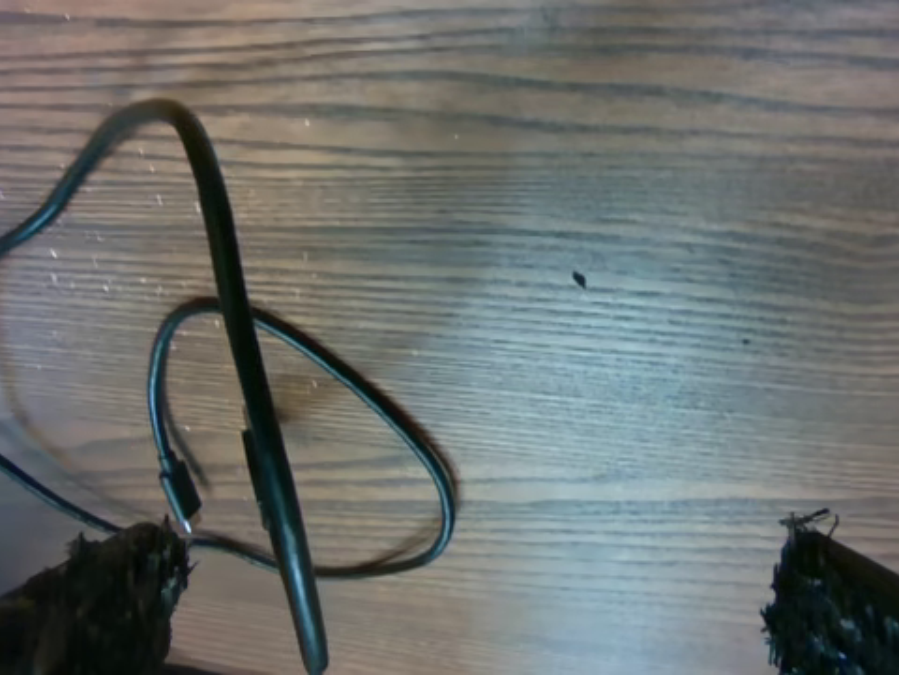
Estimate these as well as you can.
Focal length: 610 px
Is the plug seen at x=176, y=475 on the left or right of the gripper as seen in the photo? Left.
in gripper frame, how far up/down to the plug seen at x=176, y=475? 8.3 centimetres down.
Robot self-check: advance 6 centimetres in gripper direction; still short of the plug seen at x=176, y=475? Yes.
